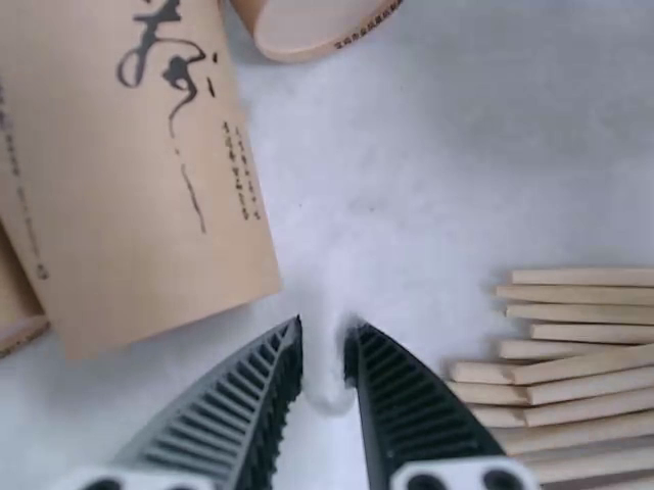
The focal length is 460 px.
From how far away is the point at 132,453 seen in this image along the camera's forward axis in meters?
0.09

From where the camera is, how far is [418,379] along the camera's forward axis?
0.355 feet

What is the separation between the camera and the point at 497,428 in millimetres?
144

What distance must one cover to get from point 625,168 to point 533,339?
0.203 feet

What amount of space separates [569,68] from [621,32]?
0.065 feet

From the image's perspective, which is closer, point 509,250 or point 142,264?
point 142,264

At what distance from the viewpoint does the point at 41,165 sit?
0.10m

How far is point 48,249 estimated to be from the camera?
0.10 m

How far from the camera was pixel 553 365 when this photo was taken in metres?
0.14

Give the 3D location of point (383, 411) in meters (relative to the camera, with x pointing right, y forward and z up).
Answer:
(0.014, 0.099, -0.037)

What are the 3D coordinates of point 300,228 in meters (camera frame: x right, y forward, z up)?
(-0.005, 0.158, 0.004)

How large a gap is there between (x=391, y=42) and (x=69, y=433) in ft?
0.55

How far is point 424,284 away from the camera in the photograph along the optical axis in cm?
15.1

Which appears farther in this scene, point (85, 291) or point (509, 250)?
point (509, 250)

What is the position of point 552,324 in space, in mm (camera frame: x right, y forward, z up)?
(73, 145, -26)

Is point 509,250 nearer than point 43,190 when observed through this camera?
No

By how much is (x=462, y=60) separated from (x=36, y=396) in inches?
7.08

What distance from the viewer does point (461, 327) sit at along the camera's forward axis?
5.85 inches

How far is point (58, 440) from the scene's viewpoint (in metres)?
0.15

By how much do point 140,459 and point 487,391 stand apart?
0.10 m

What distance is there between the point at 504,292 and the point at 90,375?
0.14m
